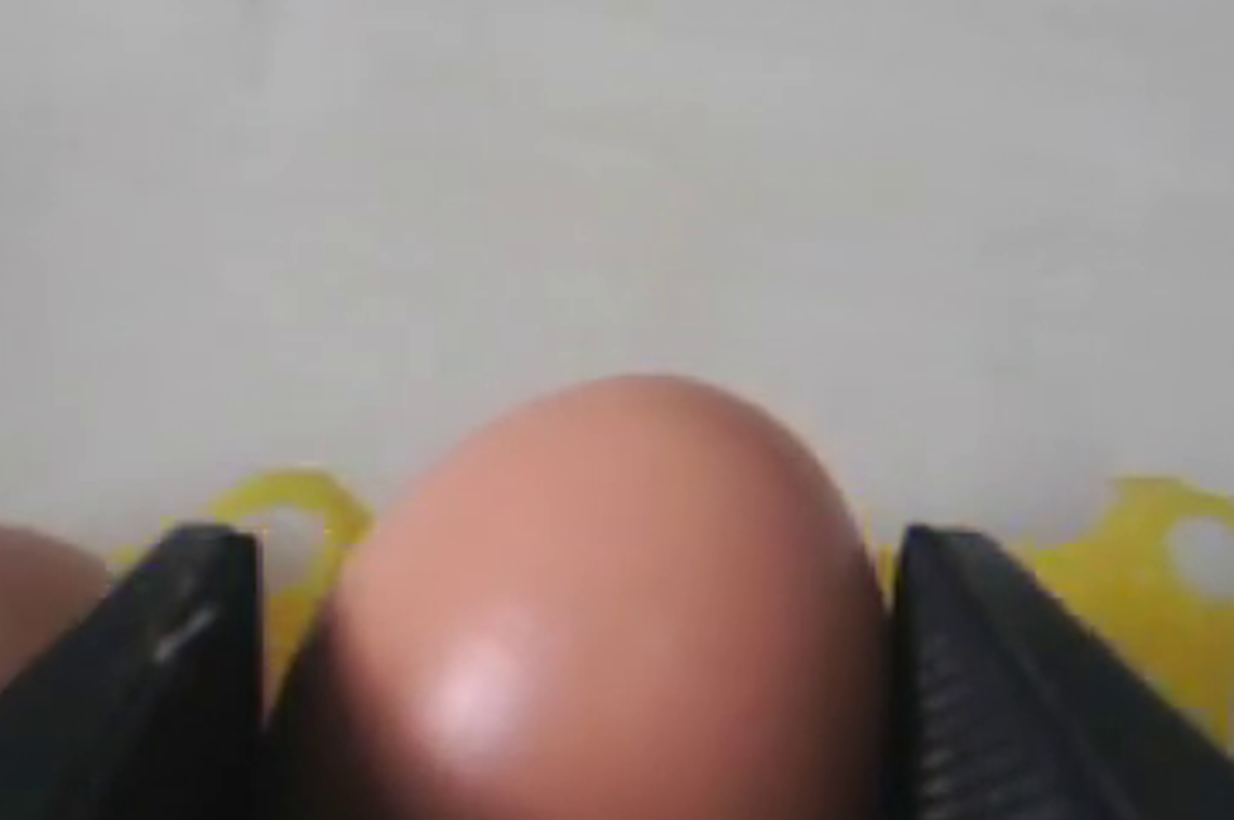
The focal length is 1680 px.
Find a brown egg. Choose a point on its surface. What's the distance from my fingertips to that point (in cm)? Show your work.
Where the fingertips would meet: pixel (586, 644), depth ≈ 12.0 cm
Brown egg: pixel (579, 732), depth ≈ 10.2 cm
Forward = object depth - fingertip depth = 10.2 - 12.0 = -1.8 cm
Right of the fingertips ≈ 0.0 cm
Down from the fingertips ≈ 0.0 cm
Total distance = √(forward² + right² + down²) = √((-1.8)² + 0.0² + 0.0²) = 1.8 cm
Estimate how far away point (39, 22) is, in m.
0.239
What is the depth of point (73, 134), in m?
0.232
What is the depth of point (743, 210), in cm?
23.3
